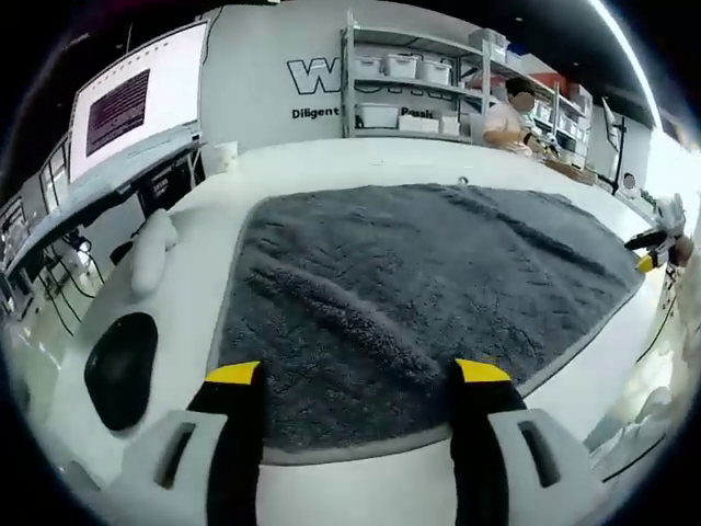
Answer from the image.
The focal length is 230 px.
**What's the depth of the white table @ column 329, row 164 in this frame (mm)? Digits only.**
517

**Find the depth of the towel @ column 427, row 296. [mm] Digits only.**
168

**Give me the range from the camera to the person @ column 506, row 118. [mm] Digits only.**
1170

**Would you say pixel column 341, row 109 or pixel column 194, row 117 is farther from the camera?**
pixel column 341, row 109

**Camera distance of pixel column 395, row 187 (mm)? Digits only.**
356

